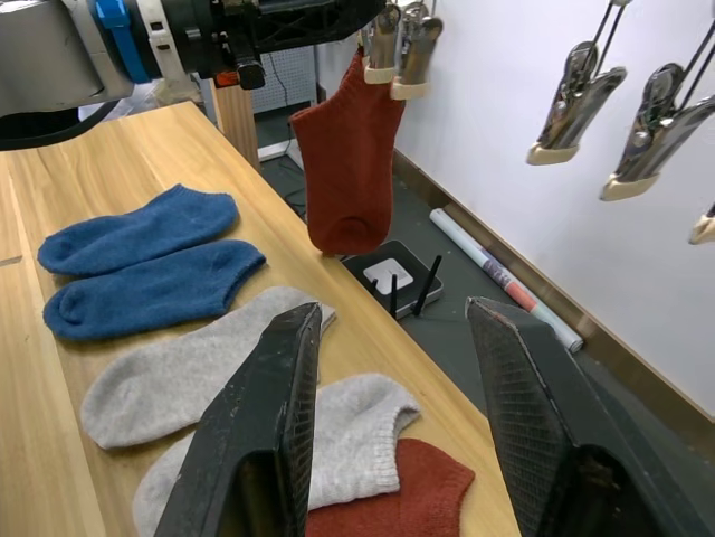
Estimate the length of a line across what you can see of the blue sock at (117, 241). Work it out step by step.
True span ≈ 20.0 cm
Opposite edges: (46, 268), (231, 198)
Span in pixels = √((231 - 46)² + (268 - 198)²) = 198 px
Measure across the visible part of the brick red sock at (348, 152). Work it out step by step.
True span ≈ 8.0 cm
Opposite edges: (301, 147), (391, 158)
Span in pixels = √((391 - 301)² + (158 - 147)²) = 91 px
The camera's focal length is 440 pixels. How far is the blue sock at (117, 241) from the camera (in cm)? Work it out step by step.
Distance from the camera = focal length × true span / span in pixels = 440 × 20.0 / 198 = 44.4 cm
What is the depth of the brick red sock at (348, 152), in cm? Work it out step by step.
Distance from the camera = focal length × true span / span in pixels = 440 × 8.0 / 91 = 38.7 cm
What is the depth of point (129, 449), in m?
0.327
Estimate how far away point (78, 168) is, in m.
0.584
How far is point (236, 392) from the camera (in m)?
0.068
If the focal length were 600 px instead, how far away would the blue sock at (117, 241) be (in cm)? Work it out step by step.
Distance from the camera = focal length × true span / span in pixels = 600 × 20.0 / 198 = 60.6 cm
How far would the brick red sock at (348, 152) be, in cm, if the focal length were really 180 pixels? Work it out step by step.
Distance from the camera = focal length × true span / span in pixels = 180 × 8.0 / 91 = 15.8 cm
